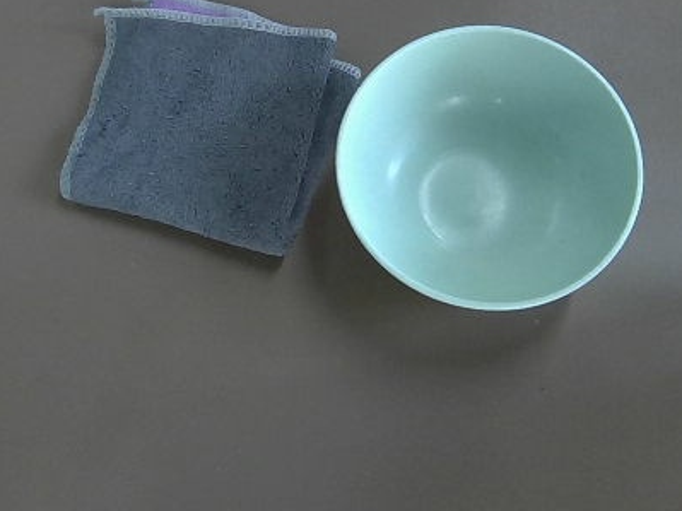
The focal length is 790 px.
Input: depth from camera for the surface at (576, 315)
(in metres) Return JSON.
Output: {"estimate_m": 0.388}
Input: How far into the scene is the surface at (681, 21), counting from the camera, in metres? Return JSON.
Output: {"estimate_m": 0.425}
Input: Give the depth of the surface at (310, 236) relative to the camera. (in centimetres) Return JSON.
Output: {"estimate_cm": 40.0}
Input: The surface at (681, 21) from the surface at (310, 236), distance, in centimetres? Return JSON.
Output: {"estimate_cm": 23.4}
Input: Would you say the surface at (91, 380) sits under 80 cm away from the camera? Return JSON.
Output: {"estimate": true}
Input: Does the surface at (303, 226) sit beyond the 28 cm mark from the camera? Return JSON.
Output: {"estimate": true}
